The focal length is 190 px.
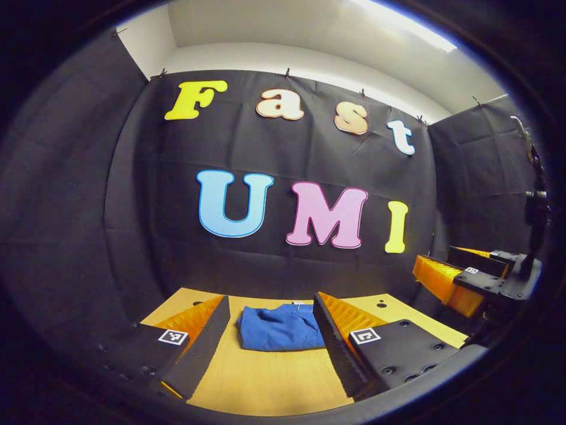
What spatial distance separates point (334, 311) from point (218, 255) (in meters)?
0.704

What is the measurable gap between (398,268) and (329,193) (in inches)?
20.53

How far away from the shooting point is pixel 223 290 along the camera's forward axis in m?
0.732

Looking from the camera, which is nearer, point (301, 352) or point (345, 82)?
point (301, 352)

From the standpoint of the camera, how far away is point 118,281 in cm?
57.4

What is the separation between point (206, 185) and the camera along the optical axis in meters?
0.715

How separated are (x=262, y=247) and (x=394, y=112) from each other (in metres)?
1.018

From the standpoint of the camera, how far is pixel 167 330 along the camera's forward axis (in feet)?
0.205

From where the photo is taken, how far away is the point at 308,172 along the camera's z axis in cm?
73.1

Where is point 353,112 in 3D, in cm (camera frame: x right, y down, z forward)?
(34.6, -54.2, 74.1)

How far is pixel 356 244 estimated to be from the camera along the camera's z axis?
727 mm

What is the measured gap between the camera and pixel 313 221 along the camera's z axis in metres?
0.730

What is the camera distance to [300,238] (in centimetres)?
72.9

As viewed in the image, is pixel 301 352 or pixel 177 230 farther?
pixel 177 230

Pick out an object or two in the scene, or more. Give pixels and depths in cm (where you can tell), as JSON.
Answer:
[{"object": "pole", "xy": [532, 236]}, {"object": "wooden table", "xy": [270, 383]}, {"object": "blue garment", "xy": [279, 328], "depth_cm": 47.9}]

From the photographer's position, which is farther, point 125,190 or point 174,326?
point 125,190

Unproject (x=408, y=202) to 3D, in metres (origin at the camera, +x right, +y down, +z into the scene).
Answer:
(0.585, -0.058, 0.732)

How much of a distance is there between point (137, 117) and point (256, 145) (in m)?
0.680
